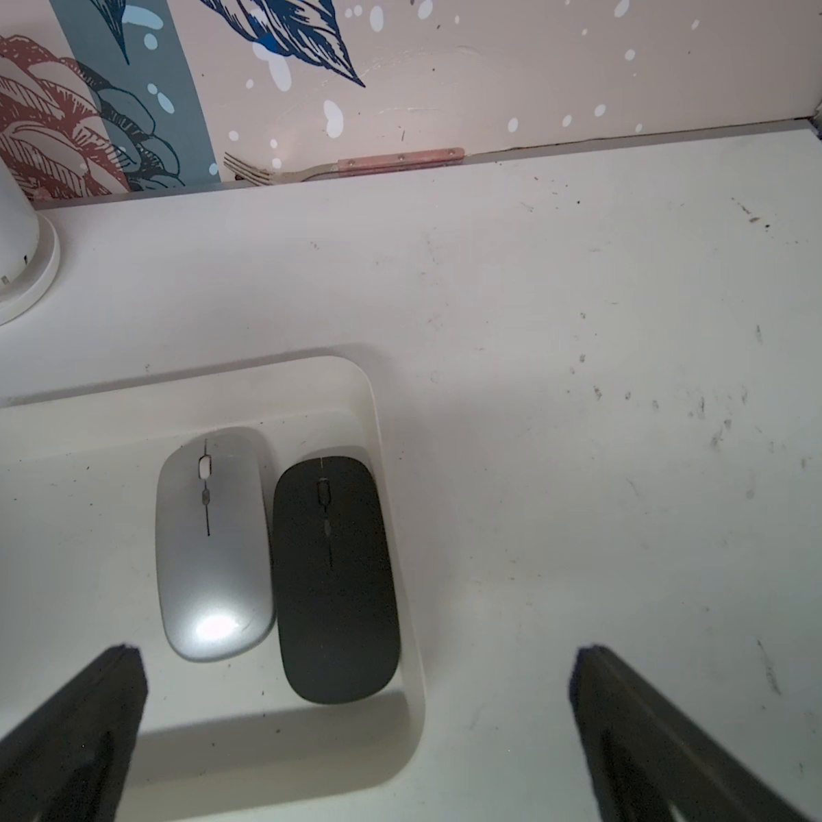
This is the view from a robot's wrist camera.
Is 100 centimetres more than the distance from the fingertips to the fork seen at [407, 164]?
Yes.
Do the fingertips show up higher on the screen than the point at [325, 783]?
Yes.
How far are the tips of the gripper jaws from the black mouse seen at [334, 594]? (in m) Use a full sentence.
The gap between the jaw tips and the black mouse seen at [334, 594] is about 0.130 metres.
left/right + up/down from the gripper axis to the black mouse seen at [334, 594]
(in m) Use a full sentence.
In gripper coordinates, pointing the fingers straight at the black mouse seen at [334, 594] calls for a shift of 0.009 metres left and 0.085 metres down.
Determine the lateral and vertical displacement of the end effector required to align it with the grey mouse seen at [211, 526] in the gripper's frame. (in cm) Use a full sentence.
To center the grey mouse seen at [211, 526] on the tool axis, the gripper moves 7.2 centimetres left and 6.7 centimetres down.
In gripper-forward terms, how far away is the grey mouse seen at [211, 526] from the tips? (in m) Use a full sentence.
The approach-axis offset between the TCP and the grey mouse seen at [211, 526] is 0.121 metres.
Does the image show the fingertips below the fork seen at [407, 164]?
Yes.
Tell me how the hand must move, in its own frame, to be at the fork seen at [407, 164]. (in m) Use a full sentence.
Using the gripper's own axes, the move from the fingertips to the fork seen at [407, 164] is 0.050 metres right, 0.085 metres up and 0.423 metres forward.
